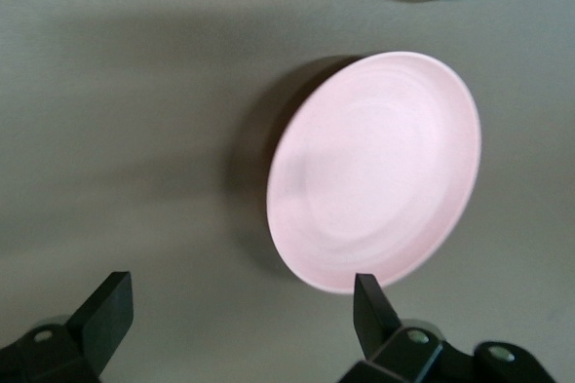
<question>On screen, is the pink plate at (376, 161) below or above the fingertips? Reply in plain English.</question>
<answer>In the image, the pink plate at (376, 161) is above the fingertips.</answer>
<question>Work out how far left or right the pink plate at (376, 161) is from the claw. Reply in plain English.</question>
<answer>Laterally, the pink plate lies away from the gripper tips by 4.1 inches right.</answer>
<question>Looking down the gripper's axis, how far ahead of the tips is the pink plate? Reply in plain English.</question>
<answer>The forward offset of the pink plate from the gripper's fingertips along the gripper's pointing direction is 6.3 inches.</answer>
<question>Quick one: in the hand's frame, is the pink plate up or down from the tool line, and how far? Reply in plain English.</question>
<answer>In the gripper's frame, the pink plate sits relative to its pointing line, up or down, at 1.6 inches up.</answer>
